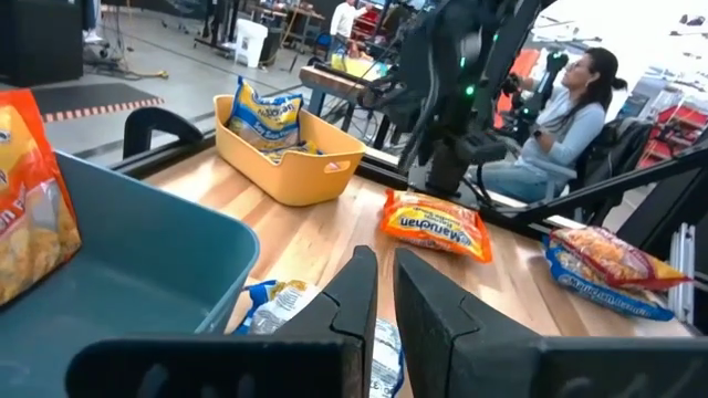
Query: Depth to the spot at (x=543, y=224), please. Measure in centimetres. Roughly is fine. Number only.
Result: 62
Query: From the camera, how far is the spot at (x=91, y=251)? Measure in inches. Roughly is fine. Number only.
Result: 11
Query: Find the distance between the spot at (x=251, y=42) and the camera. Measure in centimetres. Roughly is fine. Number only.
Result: 548
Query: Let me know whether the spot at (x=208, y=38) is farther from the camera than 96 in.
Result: yes
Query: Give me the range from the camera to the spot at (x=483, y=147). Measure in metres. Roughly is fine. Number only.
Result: 0.42
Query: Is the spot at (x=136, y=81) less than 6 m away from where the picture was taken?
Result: yes
